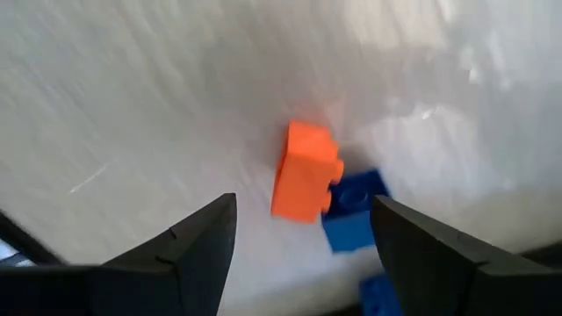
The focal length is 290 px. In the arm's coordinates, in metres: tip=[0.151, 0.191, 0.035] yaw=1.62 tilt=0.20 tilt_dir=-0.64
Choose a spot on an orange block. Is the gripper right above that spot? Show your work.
Orange block: at (306, 171)
Spot straight below the gripper: (313, 158)
Offset right in the image ~ -0.002 m
Offset up in the image ~ 0.010 m (measured in the arm's xy plane; from this camera angle, the point appears below the landing spot)
Image right, in the arm's axes = (cos(yaw), sin(yaw)) = (cos(1.62), sin(1.62)) = (-0.049, 0.999)
Image up, in the arm's axes = (-sin(yaw), cos(yaw)) = (-0.999, -0.049)
Move = offset right * image right + offset up * image up = -0.002 * (-0.049, 0.999) + 0.010 * (-0.999, -0.049) = (-0.010, -0.002) m
Target = tip + move = (0.151, 0.191) + (-0.010, -0.002) = (0.141, 0.189) m
Length of the move = sqrt((-0.010)**2 + (-0.002)**2) = 0.010 m
Lined up (within 0.02 m)? 0.010 < 0.02, so yes
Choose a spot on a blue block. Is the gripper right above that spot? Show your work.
Blue block: at (352, 209)
Spot straight below the gripper: (313, 158)
Offset right in the image ~ 0.019 m
Offset up in the image ~ -0.013 m
Image right, in the arm's axes = (cos(yaw), sin(yaw)) = (cos(1.62), sin(1.62)) = (-0.049, 0.999)
Image up, in the arm's axes = (-sin(yaw), cos(yaw)) = (-0.999, -0.049)
Move = offset right * image right + offset up * image up = 0.019 * (-0.049, 0.999) + (-0.013) * (-0.999, -0.049) = (0.012, 0.020) m
Target = tip + move = (0.151, 0.191) + (0.012, 0.020) = (0.163, 0.211) m
Length of the move = sqrt(0.012**2 + 0.020**2) = 0.023 m
Lined up (within 0.02 m)? 0.023 >= 0.02, so no
